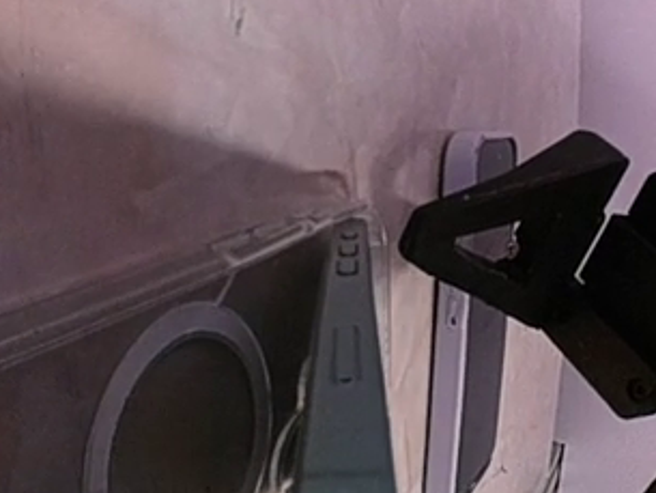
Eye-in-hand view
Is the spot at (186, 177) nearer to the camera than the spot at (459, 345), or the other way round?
spot at (186, 177)
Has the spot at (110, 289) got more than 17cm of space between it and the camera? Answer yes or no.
No.
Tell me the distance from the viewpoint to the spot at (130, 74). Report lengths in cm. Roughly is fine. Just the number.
11
